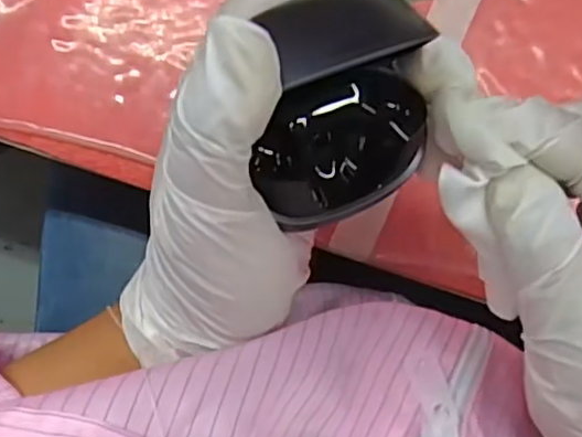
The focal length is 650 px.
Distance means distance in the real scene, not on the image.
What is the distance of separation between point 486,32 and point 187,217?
7.69 inches

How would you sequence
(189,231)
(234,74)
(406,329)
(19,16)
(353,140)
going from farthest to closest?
(19,16)
(406,329)
(353,140)
(189,231)
(234,74)

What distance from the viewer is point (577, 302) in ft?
0.520

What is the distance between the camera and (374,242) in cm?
30.0

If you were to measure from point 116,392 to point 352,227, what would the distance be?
0.162 meters

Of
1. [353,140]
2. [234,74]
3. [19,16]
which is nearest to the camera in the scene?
[234,74]

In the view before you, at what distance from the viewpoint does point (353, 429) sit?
0.624ft

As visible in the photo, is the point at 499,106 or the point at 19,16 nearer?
the point at 499,106

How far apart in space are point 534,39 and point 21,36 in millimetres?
226

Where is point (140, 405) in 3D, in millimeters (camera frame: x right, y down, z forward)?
(-37, 46, 159)

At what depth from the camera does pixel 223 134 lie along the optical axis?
144 millimetres

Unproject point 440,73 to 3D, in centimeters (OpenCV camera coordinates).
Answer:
(4.1, -4.0, 18.1)

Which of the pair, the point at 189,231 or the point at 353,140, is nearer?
the point at 189,231

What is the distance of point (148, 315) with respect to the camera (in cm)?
20.1

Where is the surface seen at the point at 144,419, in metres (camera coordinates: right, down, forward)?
(-0.036, 0.049, 0.158)

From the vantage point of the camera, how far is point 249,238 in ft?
0.547

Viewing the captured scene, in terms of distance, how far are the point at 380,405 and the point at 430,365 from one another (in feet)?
0.068

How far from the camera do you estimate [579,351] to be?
0.523 feet

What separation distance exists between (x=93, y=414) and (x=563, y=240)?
4.81 inches

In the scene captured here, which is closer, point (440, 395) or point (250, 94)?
point (250, 94)

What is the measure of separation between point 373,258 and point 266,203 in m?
0.136

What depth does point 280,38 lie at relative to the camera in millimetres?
170

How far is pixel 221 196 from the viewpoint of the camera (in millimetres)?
154
